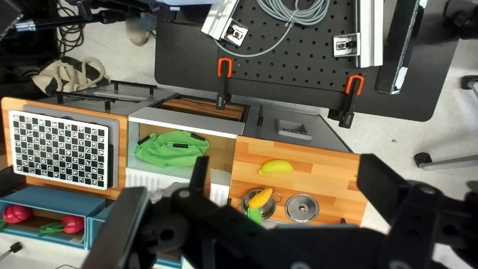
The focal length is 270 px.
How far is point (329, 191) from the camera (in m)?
0.761
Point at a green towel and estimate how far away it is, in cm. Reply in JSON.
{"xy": [170, 150], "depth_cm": 88.3}
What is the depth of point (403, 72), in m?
0.522
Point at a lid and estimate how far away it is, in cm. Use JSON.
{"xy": [301, 206], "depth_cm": 78.5}
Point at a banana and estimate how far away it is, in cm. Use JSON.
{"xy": [278, 165], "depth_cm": 74.5}
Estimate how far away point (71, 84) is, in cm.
128.4
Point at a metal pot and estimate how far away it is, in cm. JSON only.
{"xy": [267, 209], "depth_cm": 79.0}
